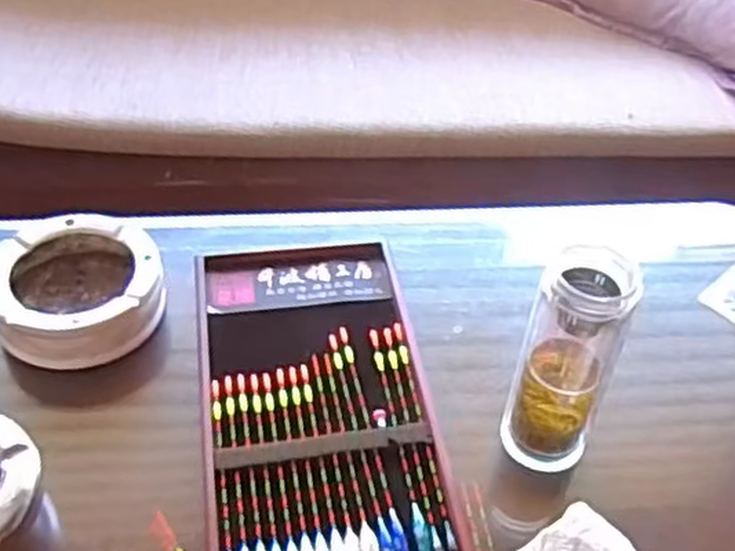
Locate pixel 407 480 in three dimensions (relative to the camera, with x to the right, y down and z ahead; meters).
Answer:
(0.031, 0.157, 0.655)

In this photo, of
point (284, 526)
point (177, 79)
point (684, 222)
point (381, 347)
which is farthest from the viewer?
point (177, 79)

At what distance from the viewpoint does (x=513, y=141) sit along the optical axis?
1214 mm

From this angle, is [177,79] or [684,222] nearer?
[684,222]

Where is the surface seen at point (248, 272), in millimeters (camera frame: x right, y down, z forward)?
(-111, -3, 811)

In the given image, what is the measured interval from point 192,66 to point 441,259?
60.7 cm

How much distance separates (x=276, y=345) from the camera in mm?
747

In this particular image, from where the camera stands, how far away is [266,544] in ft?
2.013

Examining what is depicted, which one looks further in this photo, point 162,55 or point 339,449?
point 162,55

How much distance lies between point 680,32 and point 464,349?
0.865 metres

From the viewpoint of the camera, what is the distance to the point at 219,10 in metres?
1.395

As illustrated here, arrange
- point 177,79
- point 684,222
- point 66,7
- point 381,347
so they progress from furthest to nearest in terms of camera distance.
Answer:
1. point 66,7
2. point 177,79
3. point 684,222
4. point 381,347

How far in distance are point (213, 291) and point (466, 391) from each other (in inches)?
9.74

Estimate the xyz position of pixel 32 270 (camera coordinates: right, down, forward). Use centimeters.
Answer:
(-30.3, -0.4, 79.3)

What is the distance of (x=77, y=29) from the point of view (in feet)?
4.311

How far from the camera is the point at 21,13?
1328 mm

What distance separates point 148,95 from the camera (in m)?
1.195

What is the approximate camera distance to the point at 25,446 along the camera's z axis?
2.020 ft

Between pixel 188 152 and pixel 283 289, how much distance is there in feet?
1.503

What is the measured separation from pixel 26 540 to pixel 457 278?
0.430m

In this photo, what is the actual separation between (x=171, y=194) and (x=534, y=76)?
2.238 feet

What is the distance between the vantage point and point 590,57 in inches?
54.29

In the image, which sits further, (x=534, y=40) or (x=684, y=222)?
(x=534, y=40)
